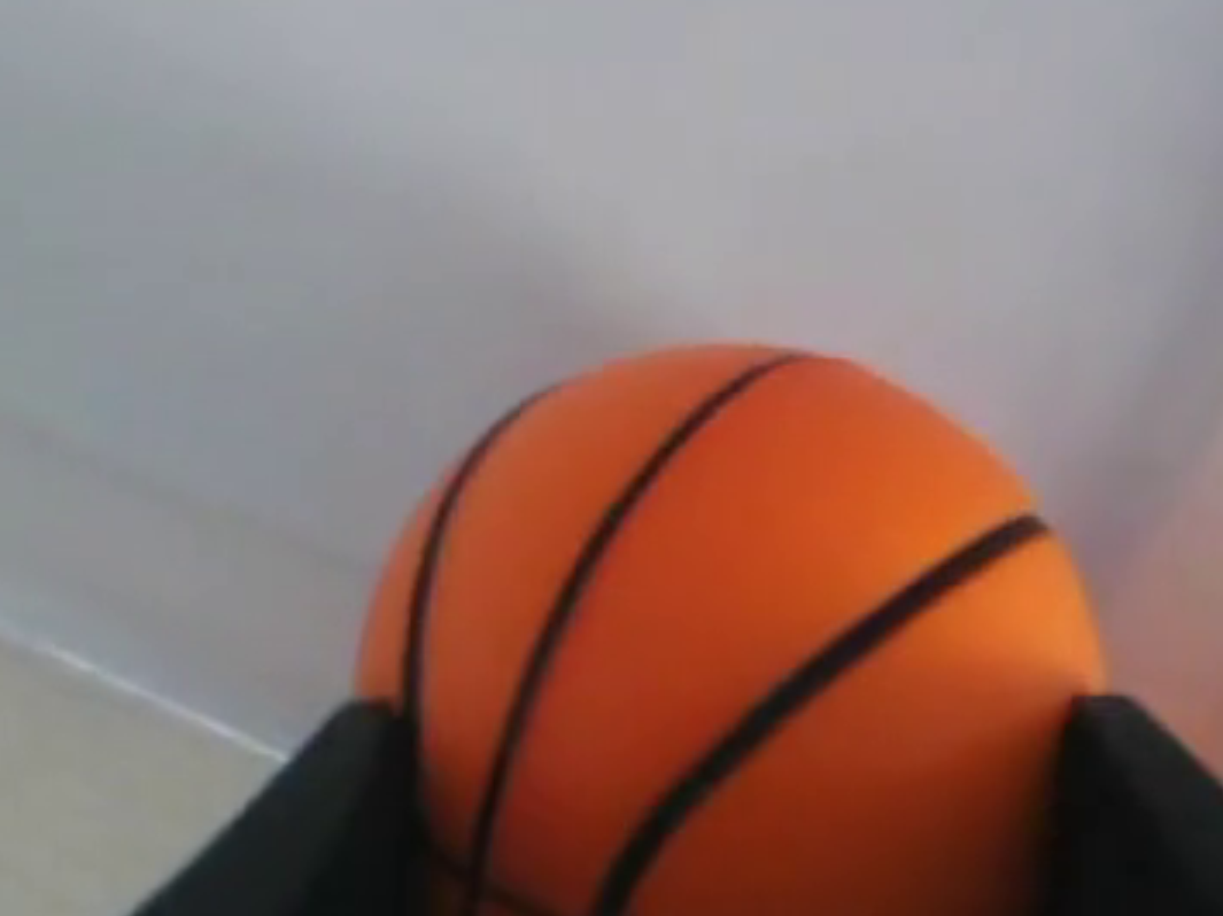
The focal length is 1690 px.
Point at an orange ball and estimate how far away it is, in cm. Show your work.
Position in the image: (735, 645)
Edge pixels: (361, 648), (1042, 822)
Size in pixels = √((1042 − 361)² + (822 − 648)²) = 703 px
True size ≈ 4.9 cm
Distance from the camera = focal length × true size ÷ size in pixels = 1690 × 4.9 ÷ 703 = 11.8 cm
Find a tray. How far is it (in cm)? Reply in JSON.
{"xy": [215, 53], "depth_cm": 16.8}
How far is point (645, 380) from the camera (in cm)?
12.3
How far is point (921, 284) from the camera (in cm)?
15.7
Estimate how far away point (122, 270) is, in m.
0.171
